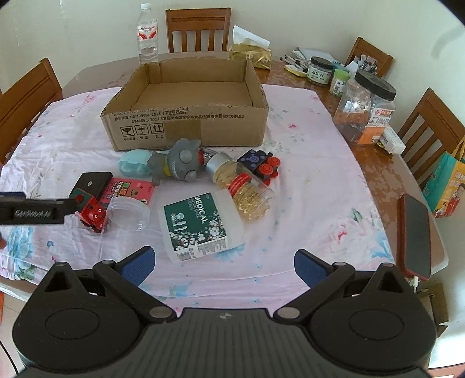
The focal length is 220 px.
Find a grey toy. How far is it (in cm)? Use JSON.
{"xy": [180, 162], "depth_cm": 26.1}
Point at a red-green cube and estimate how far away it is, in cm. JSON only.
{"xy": [89, 212], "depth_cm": 21.8}
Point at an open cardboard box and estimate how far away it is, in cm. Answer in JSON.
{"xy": [186, 125], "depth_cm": 29.7}
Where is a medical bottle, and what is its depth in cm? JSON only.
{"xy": [200, 226], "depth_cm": 21.4}
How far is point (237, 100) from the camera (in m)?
0.408
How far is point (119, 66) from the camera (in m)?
0.579
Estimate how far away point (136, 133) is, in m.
0.300
